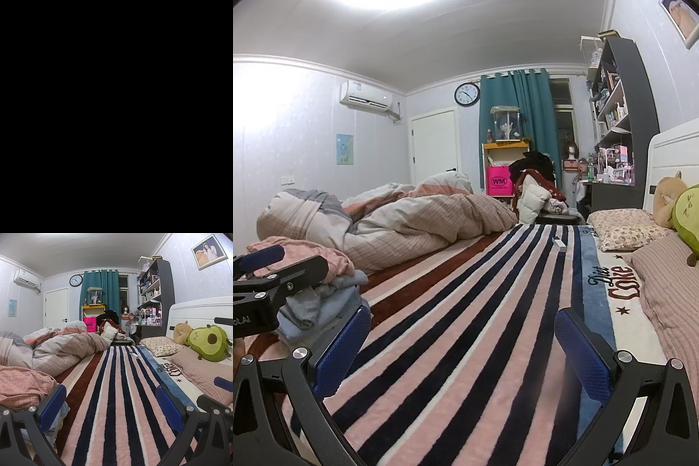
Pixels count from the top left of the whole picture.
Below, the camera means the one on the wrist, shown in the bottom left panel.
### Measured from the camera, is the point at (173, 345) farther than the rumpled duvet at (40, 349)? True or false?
True

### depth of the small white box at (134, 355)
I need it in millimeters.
1010 mm

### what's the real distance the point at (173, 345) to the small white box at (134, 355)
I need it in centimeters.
43.2 cm

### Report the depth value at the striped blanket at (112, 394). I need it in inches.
18.2 in

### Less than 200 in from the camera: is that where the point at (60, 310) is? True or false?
True

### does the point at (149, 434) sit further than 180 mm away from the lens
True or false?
True

